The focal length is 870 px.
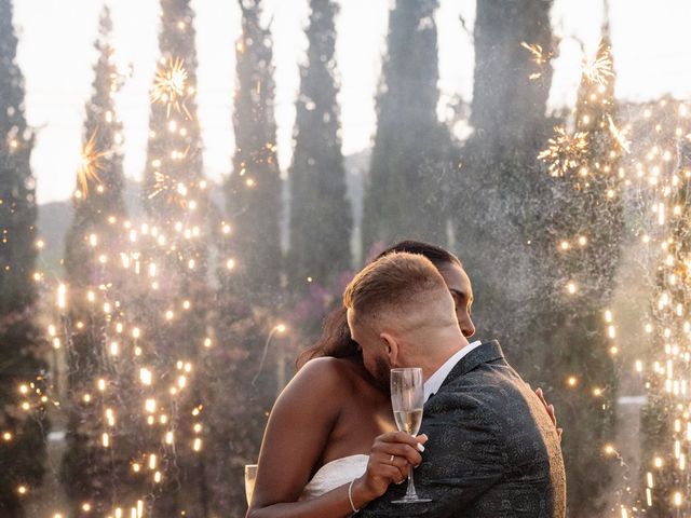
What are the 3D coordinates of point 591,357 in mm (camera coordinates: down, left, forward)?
(981, -2439, 8617)

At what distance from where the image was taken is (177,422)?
29.8 feet

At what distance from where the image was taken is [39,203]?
369 inches

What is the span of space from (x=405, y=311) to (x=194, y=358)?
8060mm

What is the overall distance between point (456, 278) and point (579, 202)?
6.70 m

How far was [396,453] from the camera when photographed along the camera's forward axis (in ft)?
4.80

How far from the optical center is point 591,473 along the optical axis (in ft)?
27.8

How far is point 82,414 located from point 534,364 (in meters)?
4.66

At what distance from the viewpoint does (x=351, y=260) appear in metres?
10.3

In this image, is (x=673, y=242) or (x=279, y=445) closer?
(x=279, y=445)

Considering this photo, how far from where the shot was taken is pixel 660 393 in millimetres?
8164

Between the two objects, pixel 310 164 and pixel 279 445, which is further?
pixel 310 164

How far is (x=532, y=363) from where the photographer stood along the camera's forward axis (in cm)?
875

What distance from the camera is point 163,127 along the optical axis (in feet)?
32.6

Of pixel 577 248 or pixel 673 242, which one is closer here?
pixel 673 242

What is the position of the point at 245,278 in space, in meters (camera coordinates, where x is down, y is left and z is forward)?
(0.23, 1.14, 9.95)

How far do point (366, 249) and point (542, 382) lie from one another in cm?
263

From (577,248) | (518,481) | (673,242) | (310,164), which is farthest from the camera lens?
(310,164)

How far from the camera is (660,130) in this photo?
7883 millimetres

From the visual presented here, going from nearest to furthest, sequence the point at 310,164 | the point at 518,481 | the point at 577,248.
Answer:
the point at 518,481, the point at 577,248, the point at 310,164

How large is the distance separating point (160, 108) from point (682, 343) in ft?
20.2

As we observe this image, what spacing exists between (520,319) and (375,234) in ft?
7.17

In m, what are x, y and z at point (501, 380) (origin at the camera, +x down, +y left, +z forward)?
(0.22, -0.28, 1.56)
